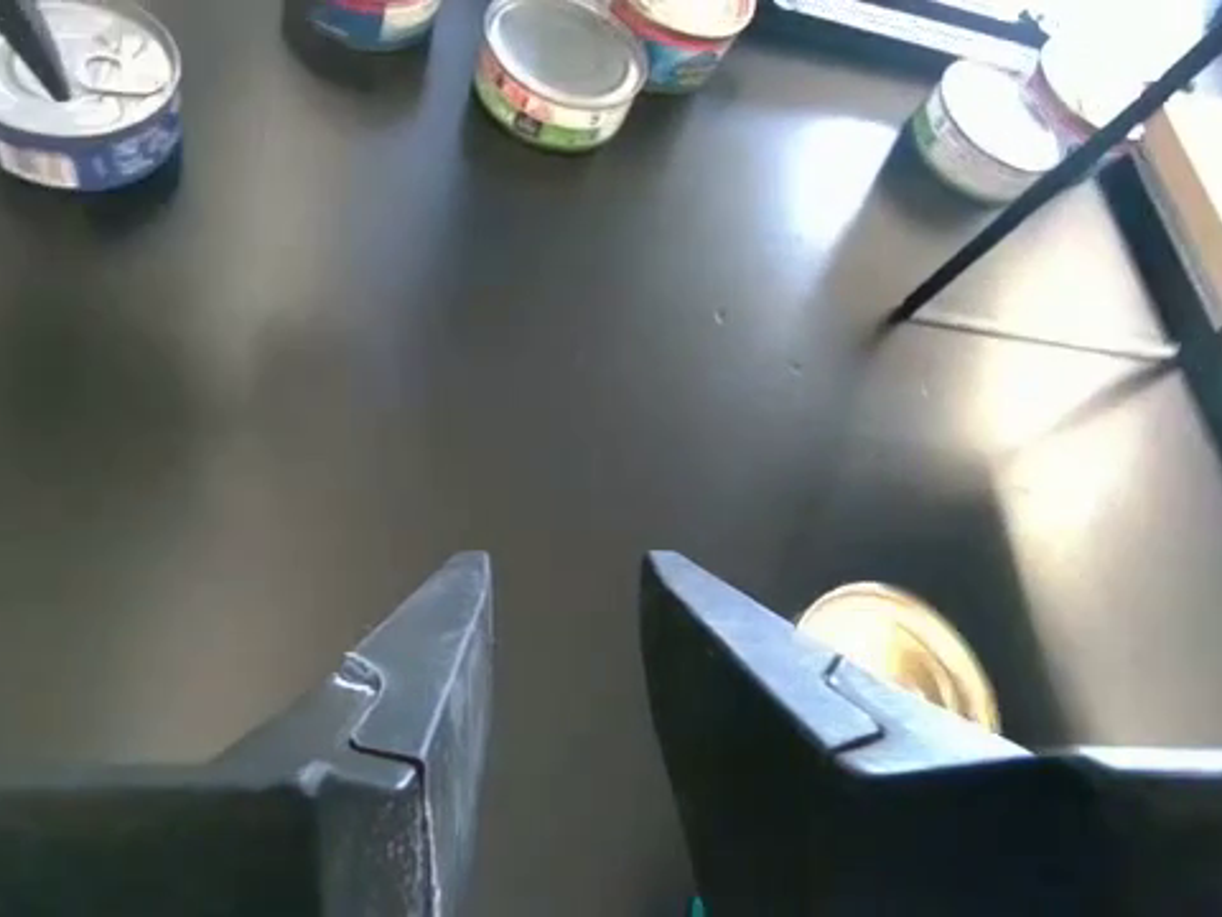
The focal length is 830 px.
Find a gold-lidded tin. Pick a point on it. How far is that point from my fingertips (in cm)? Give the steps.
Where the fingertips would meet: at (586, 601), depth: about 10.9 cm
Gold-lidded tin: at (869, 620), depth: about 30.4 cm
Ahead = object depth - fingertip depth = 30.4 - 10.9 = 19.5 cm
Right of the fingertips: about 12.3 cm
Down from the fingertips: about 4.0 cm
Total distance = sqrt(ahead^2 + right^2 + down^2) = sqrt(19.5^2 + 12.3^2 + 4.0^2) = 23.4 cm
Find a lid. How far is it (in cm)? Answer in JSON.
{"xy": [563, 47], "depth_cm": 42.4}
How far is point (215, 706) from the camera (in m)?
0.277
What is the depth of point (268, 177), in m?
0.378
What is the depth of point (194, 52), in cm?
40.0
